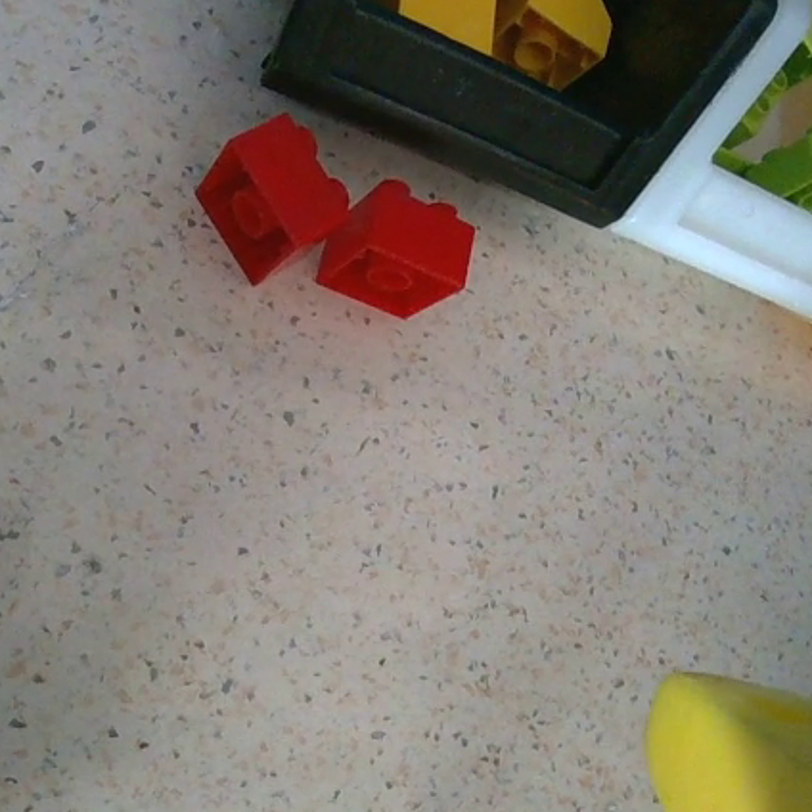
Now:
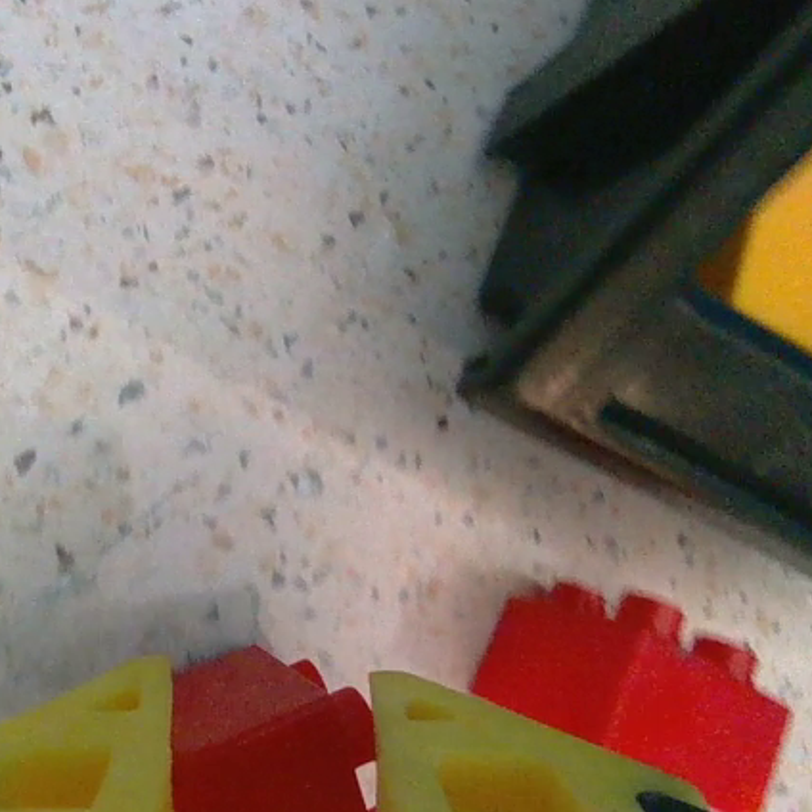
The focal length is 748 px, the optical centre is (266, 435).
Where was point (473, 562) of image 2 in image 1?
hidden
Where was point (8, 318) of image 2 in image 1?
[10, 88]
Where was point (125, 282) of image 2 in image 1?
[70, 65]
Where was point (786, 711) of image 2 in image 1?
[471, 229]
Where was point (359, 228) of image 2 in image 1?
[198, 28]
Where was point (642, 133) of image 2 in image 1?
out of view
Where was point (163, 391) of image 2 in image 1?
[104, 123]
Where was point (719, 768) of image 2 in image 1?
[437, 256]
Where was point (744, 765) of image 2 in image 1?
[451, 255]
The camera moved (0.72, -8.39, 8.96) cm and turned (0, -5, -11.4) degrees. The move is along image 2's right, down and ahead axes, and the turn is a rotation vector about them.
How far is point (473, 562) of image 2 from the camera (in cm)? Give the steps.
Match in image 1: hidden, so can't triangulate
Estimated depth: about 13.1 cm
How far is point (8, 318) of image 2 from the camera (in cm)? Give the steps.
Match in image 1: (10, 88)
Lens distortion: small
With the camera's turn undone = (10, 88) rotated by (0, 5, 11.4) degrees = (152, 59)
Shift in y = 59 - 318 = -259 px
Pixels from centre = 59 - 435 = -376 px
Depth = (focal length * move down - pixels from centre * move ahead) / shift = (748 * (-8.39) - (-376) * 8.96) / (-259) = (-6275.72 - (-3368.96)) / (-259) = -2906.76 / (-259) = 11.2 cm
